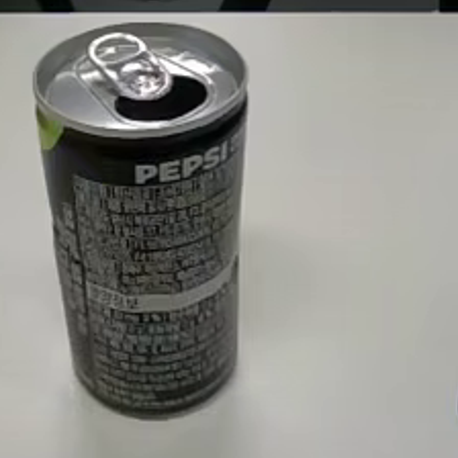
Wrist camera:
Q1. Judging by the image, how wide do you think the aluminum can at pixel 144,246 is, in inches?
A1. About 1.9 inches

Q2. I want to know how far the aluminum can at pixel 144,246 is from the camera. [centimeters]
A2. About 19.5 centimeters

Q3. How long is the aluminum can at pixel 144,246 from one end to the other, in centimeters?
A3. About 11.4 centimeters

